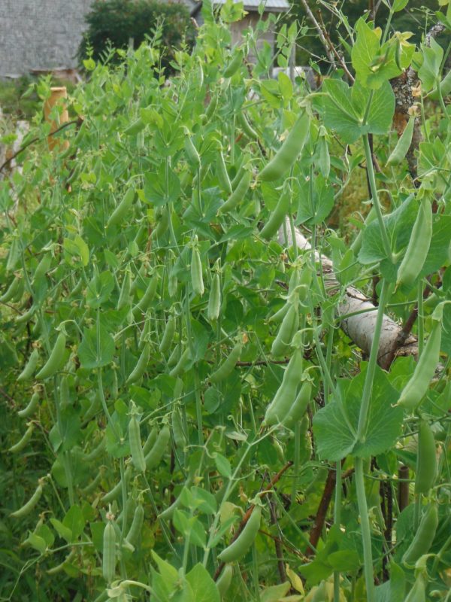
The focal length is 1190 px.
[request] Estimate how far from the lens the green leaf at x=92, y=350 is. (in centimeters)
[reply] It's roughly 143.5 cm from the lens.
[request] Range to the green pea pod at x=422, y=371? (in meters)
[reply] Roughly 0.995 m.
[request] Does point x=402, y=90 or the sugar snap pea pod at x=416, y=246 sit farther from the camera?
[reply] Probably point x=402, y=90.
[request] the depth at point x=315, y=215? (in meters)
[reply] It's 1.260 m away.
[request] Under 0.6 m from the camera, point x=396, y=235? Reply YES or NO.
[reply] NO
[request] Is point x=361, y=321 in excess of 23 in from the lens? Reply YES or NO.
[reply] YES
